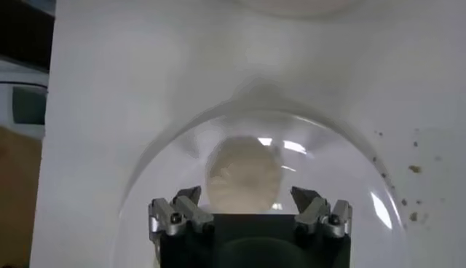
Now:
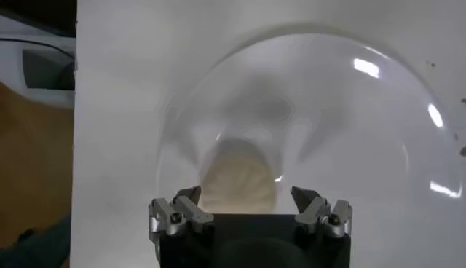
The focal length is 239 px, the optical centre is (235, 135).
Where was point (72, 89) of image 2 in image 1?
hidden
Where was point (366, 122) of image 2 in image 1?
[319, 189]
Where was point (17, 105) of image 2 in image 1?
[5, 137]
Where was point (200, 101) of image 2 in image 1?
[160, 170]
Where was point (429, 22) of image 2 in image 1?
[374, 95]
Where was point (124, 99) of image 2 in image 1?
[89, 165]
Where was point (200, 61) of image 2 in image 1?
[163, 130]
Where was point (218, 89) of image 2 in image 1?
[177, 159]
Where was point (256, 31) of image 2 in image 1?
[216, 102]
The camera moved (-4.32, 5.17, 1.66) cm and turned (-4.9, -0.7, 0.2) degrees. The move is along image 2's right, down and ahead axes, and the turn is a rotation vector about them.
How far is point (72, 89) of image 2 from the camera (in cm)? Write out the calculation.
Match in image 1: hidden, so can't triangulate
Estimated depth ≈ 80.0 cm
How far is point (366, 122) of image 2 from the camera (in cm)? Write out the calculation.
Match in image 1: (319, 189)
Lens distortion: small
With the camera's turn undone = (319, 189) rotated by (4.9, 0.7, -0.2) degrees = (321, 168)
Shift in y = 168 - 122 = 46 px
Pixels from centre = 168 - 135 = 33 px
Depth = (focal length × move down - pixels from centre × move ahead) / shift = (239 × 5.17 - 33 × 1.66) / 46 = (1235.63 - 54.78) / 46 = 1180.85 / 46 = 25.7 cm
